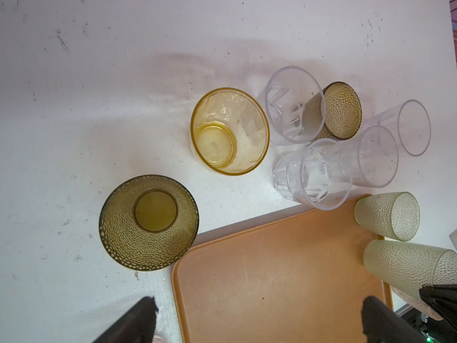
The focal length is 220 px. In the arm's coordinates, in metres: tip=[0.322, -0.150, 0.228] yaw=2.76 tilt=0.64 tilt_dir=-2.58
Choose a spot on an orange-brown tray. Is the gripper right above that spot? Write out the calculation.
Orange-brown tray: at (273, 286)
Going straight down, the gripper lands at: (190, 234)
Gap right in the picture ≈ 0.123 m
Gap up in the picture ≈ -0.082 m
Picture right, in the arm's axes = (cos(yaw), sin(yaw)) = (cos(2.76), sin(2.76)) = (-0.928, 0.372)
Picture up, in the arm's axes = (-sin(yaw), cos(yaw)) = (-0.372, -0.928)
Move = gap right * picture right + gap up * picture up = 0.123 * (-0.928, 0.372) + (-0.082) * (-0.372, -0.928) = (-0.084, 0.122) m
Target = tip + move = (0.322, -0.150) + (-0.084, 0.122) = (0.238, -0.028) m
Distance to move = sqrt((-0.084)^2 + 0.122^2) = 0.148 m
Lined up (within 0.02 m)? 0.148 >= 0.02, so no
